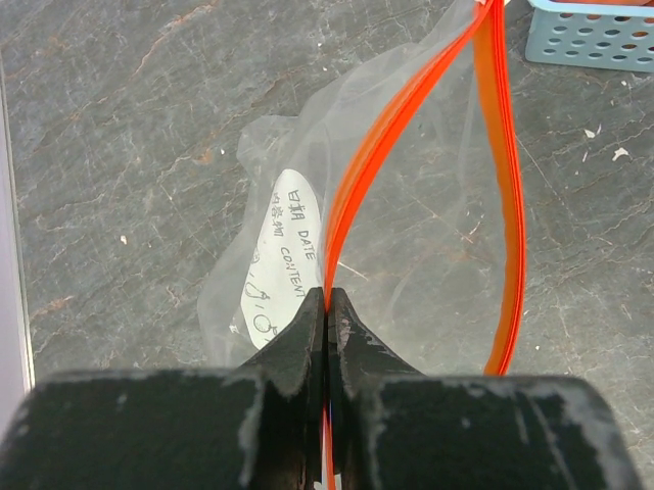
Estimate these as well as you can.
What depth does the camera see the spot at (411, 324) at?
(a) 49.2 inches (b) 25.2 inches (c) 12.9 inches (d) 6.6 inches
(c) 12.9 inches
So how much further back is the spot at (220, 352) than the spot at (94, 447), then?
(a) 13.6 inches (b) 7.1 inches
(a) 13.6 inches
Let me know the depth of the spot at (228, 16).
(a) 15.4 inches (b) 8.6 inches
(a) 15.4 inches
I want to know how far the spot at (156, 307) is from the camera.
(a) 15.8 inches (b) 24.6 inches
(a) 15.8 inches
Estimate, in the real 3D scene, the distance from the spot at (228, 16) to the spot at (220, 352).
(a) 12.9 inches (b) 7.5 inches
(a) 12.9 inches
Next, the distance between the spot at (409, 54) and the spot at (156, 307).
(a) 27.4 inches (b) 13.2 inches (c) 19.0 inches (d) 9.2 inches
(b) 13.2 inches
